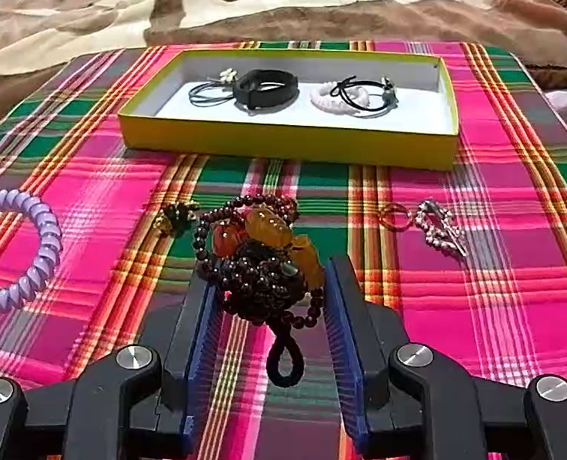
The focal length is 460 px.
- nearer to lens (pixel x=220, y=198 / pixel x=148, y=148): Pixel x=220, y=198.
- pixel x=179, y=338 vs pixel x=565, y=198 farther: Pixel x=565, y=198.
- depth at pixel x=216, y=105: 43.5 cm.
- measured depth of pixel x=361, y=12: 78.2 cm.
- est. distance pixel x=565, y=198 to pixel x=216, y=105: 32.5 cm.
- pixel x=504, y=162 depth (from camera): 33.8 cm.
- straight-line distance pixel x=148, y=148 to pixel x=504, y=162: 29.9 cm.
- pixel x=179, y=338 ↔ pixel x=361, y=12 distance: 82.9 cm.
